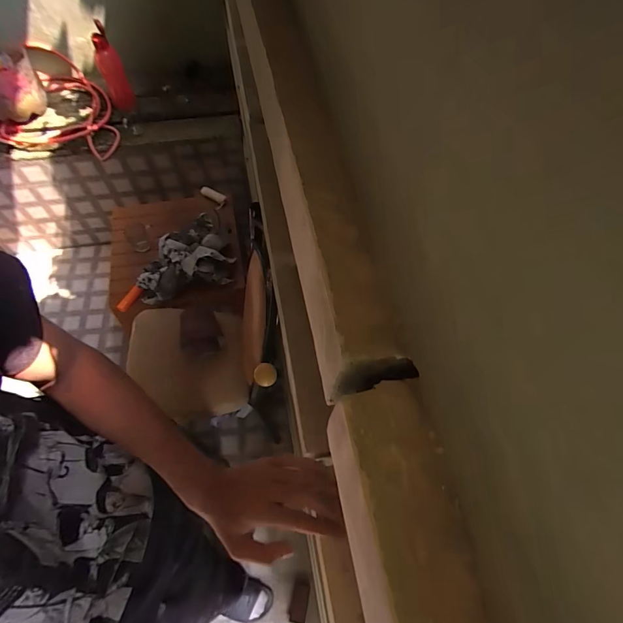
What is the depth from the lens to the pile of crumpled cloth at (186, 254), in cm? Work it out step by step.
Opposite edges: (136, 285), (234, 253)
Physical size parallel to the image plane ≈ 34.3 cm
Apparent size = √((234 − 136)² + (285 − 253)²) = 103 px
Focal length ≈ 380 px
Depth = focal length × physical size ÷ apparent size = 380 × 34.3 ÷ 103 = 126.5 cm
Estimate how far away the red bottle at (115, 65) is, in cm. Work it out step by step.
Opposite edges: (93, 20), (132, 109)
Physical size parallel to the image plane ≈ 36.7 cm
Apparent size = √((132 − 93)² + (109 − 20)²) = 97 px
Depth = focal length × physical size ÷ apparent size = 380 × 36.7 ÷ 97 = 143.8 cm
